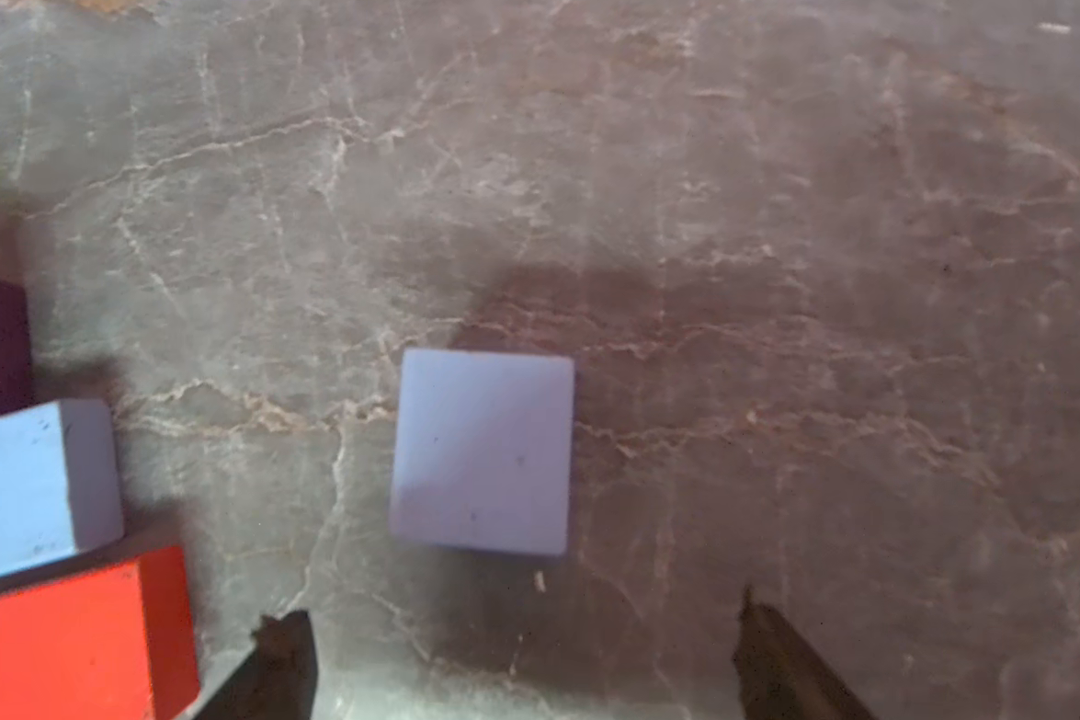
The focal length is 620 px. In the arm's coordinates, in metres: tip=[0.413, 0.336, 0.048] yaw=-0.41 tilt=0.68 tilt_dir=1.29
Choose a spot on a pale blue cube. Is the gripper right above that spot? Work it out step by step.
Pale blue cube: at (482, 451)
Where the gripper would land: (538, 602)
Gap right in the picture: about -0.008 m
Gap up in the picture: about 0.028 m
Picture right, in the arm's axes = (cos(yaw), sin(yaw)) = (cos(-0.41), sin(-0.41)) = (0.917, -0.399)
Picture up, in the arm's axes = (-sin(yaw), cos(yaw)) = (0.399, 0.917)
Move = gap right * picture right + gap up * picture up = -0.008 * (0.917, -0.399) + 0.028 * (0.399, 0.917) = (0.004, 0.029) m
New position = tip + move = (0.413, 0.336) + (0.004, 0.029) = (0.417, 0.365) m
Length of the move = sqrt(0.004^2 + 0.029^2) = 0.029 m
Lined up (within 0.02 m)? 0.029 >= 0.02, so no
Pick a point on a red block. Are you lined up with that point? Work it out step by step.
Red block: at (17, 673)
Where the gripper would land: (538, 602)
Gap right in the picture: about -0.097 m
Gap up in the picture: about -0.012 m
Picture right, in the arm's axes = (cos(yaw), sin(yaw)) = (cos(-0.41), sin(-0.41)) = (0.917, -0.399)
Picture up, in the arm's axes = (-sin(yaw), cos(yaw)) = (0.399, 0.917)
Move = gap right * picture right + gap up * picture up = -0.097 * (0.917, -0.399) + (-0.012) * (0.399, 0.917) = (-0.094, 0.028) m
New position = tip + move = (0.413, 0.336) + (-0.094, 0.028) = (0.319, 0.364) m
Length of the move = sqrt((-0.094)^2 + 0.028^2) = 0.098 m
Lined up (within 0.02 m)? 0.098 >= 0.02, so no
